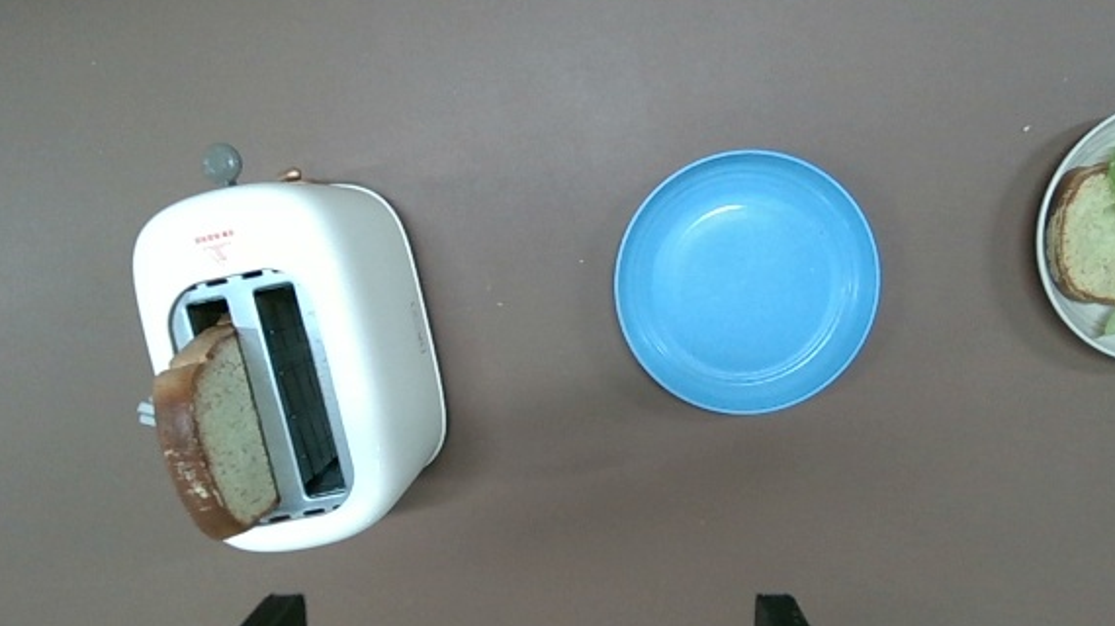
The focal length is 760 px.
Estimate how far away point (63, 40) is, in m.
0.58
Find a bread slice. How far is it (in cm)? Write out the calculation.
Position in the image: (212, 441)
Endpoints: (188, 347), (236, 534)
Size in pixels = √((236 − 188)² + (534 − 347)²) = 193 px
Real size ≈ 10.4 cm
Depth = focal length × real size / size in pixels = 760 × 10.4 / 193 = 41.0 cm
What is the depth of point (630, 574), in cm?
62.8
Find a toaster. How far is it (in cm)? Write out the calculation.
Position in the image: (304, 261)
Endpoints: (250, 184), (339, 539)
Size in pixels = √((339 − 250)² + (539 − 184)²) = 366 px
Real size ≈ 21.7 cm
Depth = focal length × real size / size in pixels = 760 × 21.7 / 366 = 45.1 cm
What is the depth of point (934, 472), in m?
0.61
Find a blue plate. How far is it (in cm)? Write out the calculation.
Position in the image: (746, 274)
Endpoints: (652, 377), (840, 188)
Size in pixels = √((840 − 652)² + (377 − 188)²) = 267 px
Real size ≈ 19.8 cm
Depth = focal length × real size / size in pixels = 760 × 19.8 / 267 = 56.4 cm
